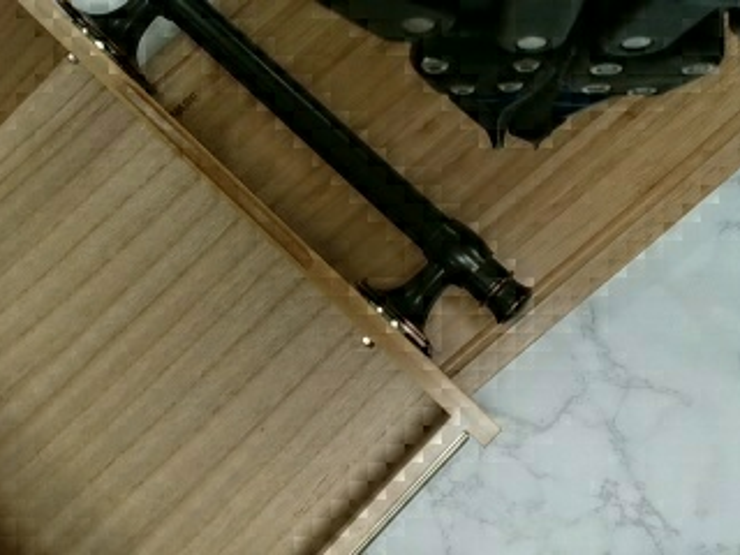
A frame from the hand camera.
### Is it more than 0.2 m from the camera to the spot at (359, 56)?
yes

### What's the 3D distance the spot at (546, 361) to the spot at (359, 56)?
0.222 m

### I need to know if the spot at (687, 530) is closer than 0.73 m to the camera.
yes

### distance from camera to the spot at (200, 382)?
0.441 m

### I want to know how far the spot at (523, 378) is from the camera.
0.433 m

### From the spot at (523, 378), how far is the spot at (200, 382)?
0.198 m

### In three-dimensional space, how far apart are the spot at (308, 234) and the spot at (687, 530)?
0.281 m

